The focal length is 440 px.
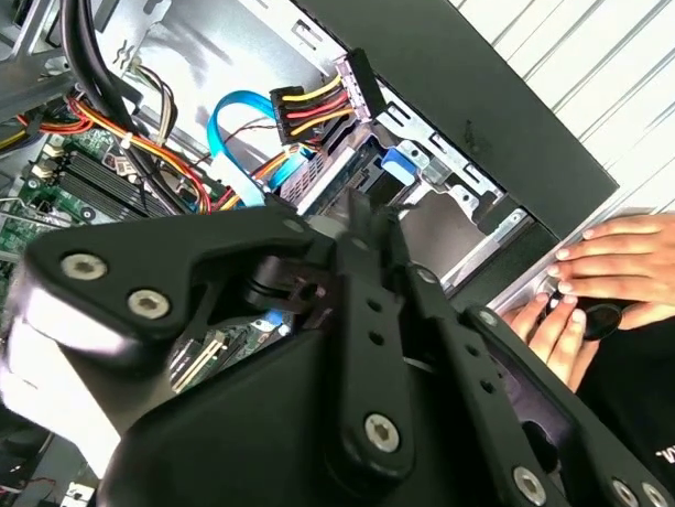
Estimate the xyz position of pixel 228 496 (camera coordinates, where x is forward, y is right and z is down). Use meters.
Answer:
(0.054, -0.014, 0.030)

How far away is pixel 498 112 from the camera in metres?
0.177

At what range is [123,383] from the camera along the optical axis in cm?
6.8

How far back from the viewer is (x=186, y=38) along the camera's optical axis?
0.306 m

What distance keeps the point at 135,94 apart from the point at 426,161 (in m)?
0.239

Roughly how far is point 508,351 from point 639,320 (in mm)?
376

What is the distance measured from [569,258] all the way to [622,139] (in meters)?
0.117

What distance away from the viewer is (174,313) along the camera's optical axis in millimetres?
71

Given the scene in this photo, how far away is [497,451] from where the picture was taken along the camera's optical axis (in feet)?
0.232

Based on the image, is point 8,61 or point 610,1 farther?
point 610,1

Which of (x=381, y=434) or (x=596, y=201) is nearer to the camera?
(x=381, y=434)

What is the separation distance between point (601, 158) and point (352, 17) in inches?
12.57

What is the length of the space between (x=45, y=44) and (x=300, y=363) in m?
0.247

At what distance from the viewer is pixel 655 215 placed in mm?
402

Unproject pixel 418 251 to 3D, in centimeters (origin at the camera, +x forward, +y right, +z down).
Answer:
(30.3, 5.6, -0.1)

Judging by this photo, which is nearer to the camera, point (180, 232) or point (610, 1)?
point (180, 232)

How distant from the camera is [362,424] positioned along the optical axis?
6.4 centimetres

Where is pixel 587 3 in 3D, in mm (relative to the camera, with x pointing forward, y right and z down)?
(317, 184, -184)

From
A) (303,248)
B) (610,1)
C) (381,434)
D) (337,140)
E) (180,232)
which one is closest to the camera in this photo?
(381,434)

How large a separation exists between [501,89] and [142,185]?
26.3cm

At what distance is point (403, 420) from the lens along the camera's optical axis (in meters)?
0.069

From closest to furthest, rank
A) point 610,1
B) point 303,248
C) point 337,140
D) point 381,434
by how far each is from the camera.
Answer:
point 381,434
point 303,248
point 337,140
point 610,1

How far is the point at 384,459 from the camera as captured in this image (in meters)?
0.061
